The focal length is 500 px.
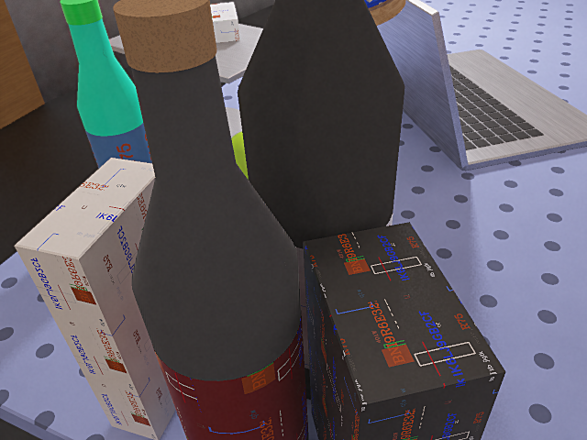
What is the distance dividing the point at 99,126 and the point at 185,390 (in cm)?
31.9

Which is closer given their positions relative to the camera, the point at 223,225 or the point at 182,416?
the point at 223,225

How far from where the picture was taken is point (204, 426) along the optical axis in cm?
25.3

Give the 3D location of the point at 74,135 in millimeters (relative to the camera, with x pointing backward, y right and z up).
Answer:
(-2405, -1052, 408)

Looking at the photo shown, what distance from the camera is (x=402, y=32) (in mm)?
571

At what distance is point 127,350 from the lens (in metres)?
0.300

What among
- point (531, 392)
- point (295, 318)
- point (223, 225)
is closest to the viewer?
point (223, 225)

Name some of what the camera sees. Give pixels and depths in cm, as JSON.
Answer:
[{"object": "bottle", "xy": [105, 89], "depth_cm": 45.7}]

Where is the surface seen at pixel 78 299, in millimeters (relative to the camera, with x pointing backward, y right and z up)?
(-270, -116, -43)

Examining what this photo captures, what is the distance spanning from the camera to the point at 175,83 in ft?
0.526

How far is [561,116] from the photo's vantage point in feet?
2.201

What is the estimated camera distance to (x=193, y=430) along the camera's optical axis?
26.3 centimetres

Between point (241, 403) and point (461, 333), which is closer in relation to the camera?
point (461, 333)

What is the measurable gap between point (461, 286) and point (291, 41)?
315 millimetres

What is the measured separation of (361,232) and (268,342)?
0.081m

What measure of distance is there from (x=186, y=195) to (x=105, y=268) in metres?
0.108

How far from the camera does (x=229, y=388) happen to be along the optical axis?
228 millimetres

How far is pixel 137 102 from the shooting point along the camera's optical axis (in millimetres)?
481
